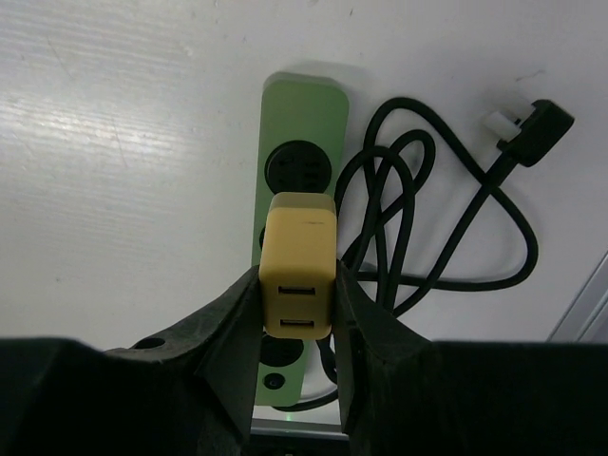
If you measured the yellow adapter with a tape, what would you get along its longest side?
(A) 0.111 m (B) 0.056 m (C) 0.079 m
B
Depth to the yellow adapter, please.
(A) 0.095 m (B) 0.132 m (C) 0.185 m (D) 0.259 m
B
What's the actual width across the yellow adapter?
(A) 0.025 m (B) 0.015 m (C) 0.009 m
A
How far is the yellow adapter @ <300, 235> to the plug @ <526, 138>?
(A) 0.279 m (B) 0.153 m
B
